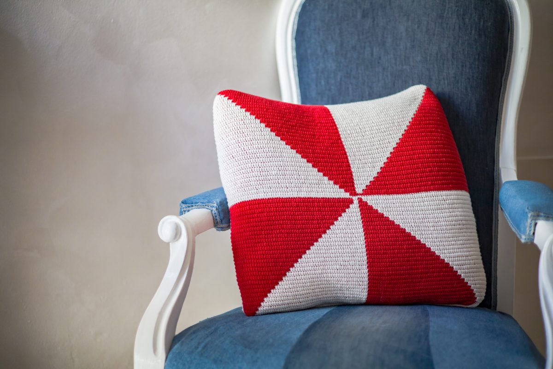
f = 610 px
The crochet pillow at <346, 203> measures 42 cm across.
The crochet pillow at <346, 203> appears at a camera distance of 94 cm.
